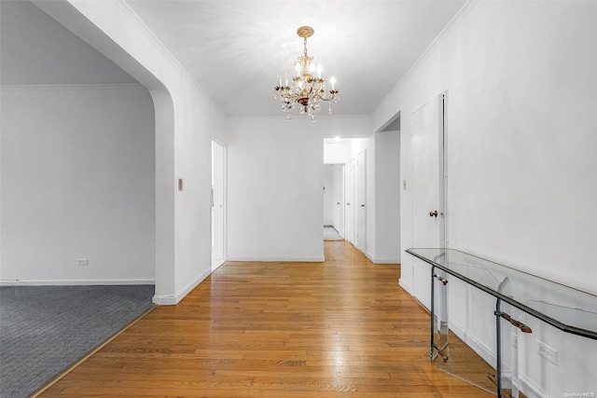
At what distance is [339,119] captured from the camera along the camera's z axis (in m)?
5.57

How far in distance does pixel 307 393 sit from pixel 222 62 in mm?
3270

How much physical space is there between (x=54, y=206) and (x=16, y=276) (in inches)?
42.9

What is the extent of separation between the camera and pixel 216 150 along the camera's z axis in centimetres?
573

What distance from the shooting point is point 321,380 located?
195 cm

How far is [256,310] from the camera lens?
316 cm

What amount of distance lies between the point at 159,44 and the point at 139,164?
179cm

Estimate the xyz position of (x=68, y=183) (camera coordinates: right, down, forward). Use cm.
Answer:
(-316, -22, 406)

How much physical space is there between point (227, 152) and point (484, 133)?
4.42 metres

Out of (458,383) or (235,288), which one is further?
(235,288)

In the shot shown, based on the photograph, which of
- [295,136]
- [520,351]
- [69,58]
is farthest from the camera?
[295,136]

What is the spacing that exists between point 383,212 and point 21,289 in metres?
5.43

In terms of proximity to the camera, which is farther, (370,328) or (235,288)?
(235,288)

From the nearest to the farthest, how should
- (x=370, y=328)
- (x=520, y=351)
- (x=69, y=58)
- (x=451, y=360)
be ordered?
(x=520, y=351)
(x=451, y=360)
(x=370, y=328)
(x=69, y=58)

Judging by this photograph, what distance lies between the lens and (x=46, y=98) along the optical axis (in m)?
4.05

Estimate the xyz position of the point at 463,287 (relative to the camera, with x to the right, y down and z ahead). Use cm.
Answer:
(136, 73, 245)

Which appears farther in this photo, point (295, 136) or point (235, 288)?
point (295, 136)

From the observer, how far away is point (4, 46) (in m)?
2.98

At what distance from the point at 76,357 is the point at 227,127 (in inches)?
167

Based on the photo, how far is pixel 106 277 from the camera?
4.08 meters

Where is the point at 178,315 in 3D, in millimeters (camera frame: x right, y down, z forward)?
(-1234, 1200, 3043)

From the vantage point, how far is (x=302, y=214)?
18.3 ft

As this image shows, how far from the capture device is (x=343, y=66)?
11.3ft
